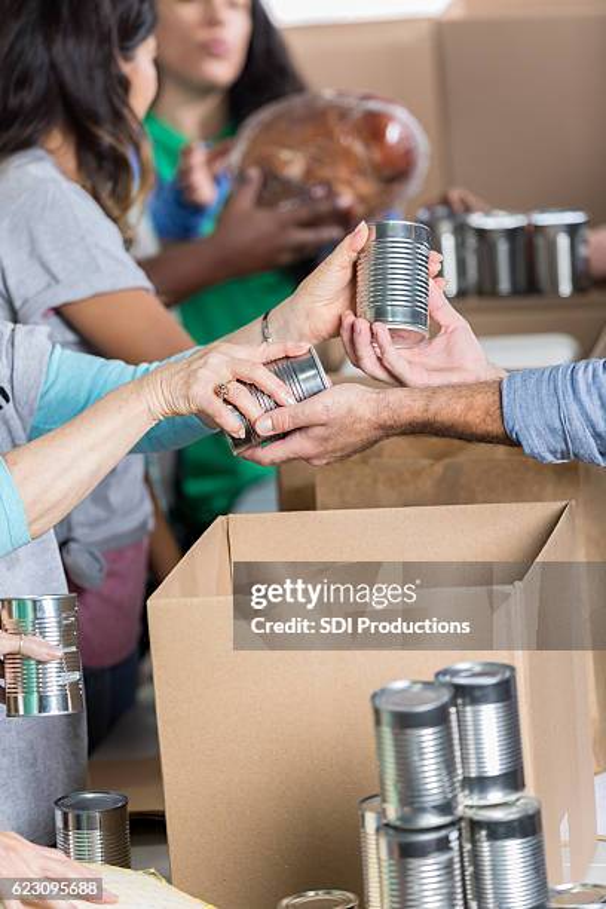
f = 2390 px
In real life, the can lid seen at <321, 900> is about 0.07 m long.
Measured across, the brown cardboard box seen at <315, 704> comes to 0.37 m.
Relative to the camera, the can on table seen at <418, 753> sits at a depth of 1.96 m.
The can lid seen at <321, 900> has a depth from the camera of 2.17 m.
